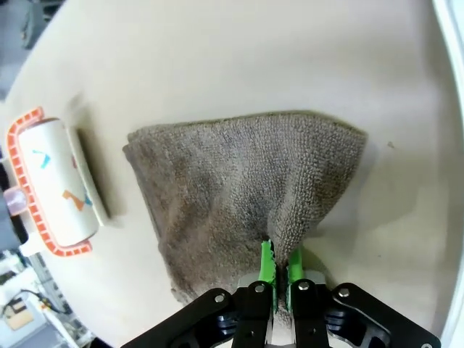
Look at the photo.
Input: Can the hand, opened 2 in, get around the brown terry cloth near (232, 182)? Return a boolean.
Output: False
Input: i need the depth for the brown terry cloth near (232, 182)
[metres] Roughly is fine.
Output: From the viewpoint of this photo, the brown terry cloth near (232, 182) is 0.15 m away.
